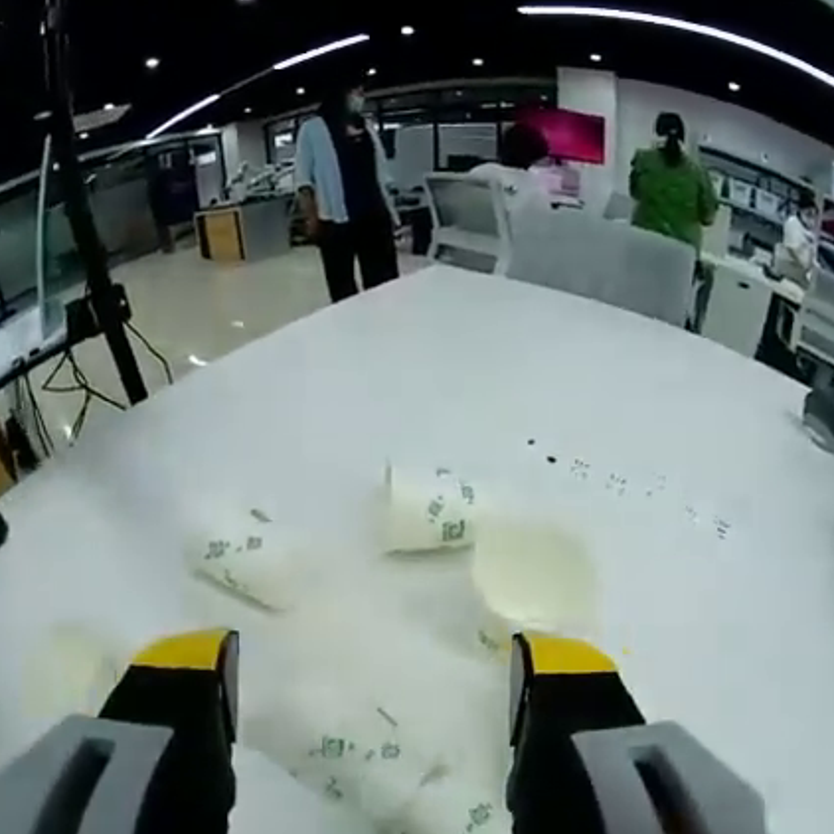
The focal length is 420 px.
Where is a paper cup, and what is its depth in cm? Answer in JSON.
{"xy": [429, 500], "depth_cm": 28.6}
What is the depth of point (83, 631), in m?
0.254
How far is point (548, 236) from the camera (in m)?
0.811
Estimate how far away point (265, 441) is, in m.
0.452
